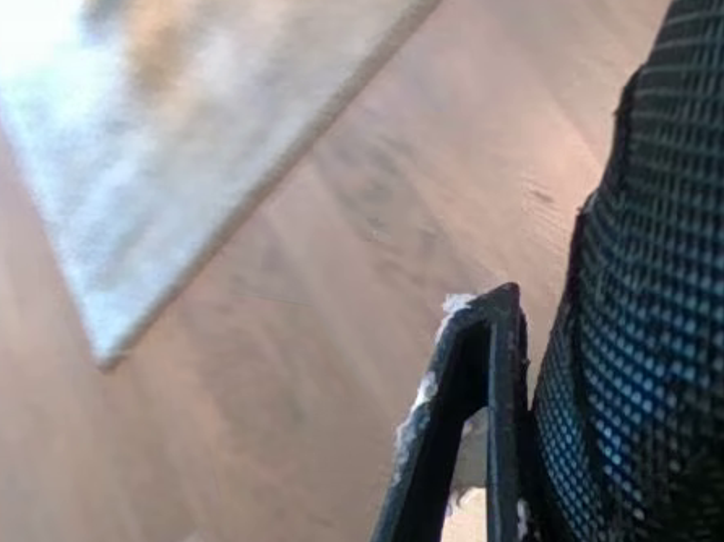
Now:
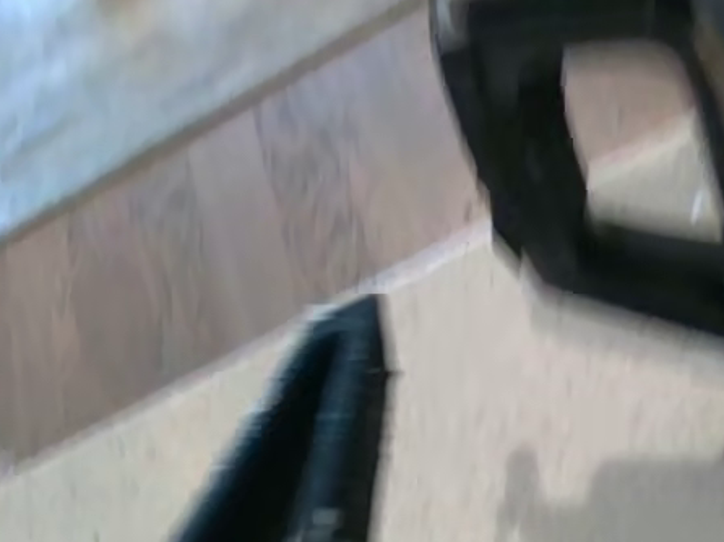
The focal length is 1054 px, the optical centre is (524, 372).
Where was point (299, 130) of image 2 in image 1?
[359, 161]
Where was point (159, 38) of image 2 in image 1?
[204, 109]
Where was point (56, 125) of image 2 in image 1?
[139, 221]
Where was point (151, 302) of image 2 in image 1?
[277, 366]
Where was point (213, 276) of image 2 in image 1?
[324, 326]
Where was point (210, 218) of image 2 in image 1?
[304, 270]
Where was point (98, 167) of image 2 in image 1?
[189, 251]
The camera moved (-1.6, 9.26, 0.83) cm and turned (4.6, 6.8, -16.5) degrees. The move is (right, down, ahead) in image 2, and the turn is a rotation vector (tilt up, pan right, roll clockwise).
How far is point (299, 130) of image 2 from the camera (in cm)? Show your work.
In image 1: (359, 161)
Lens distortion: small
With the camera's turn undone = (359, 161) rotated by (-4.6, -6.8, 16.5) degrees = (289, 187)
Shift in y = 187 - 130 = 57 px
Pixels from centre = 187 - 372 = -185 px
Depth = (focal length * move down - pixels from centre * move ahead) / shift = (1054 * 9.26 - (-185) * 0.83) / 57 = (9760.04 - (-153.55)) / 57 = 9913.59 / 57 = 173.9 cm
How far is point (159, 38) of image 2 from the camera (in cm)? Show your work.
In image 1: (204, 109)
Lens distortion: small
With the camera's turn undone = (204, 109) rotated by (-4.6, -6.8, 16.5) degrees = (151, 89)
Shift in y = 89 - 38 = 51 px
Pixels from centre = 89 - 372 = -283 px
Depth = (focal length * move down - pixels from centre * move ahead) / shift = (1054 * 9.26 - (-283) * 0.83) / 51 = (9760.04 - (-234.89)) / 51 = 9994.93 / 51 = 196.0 cm
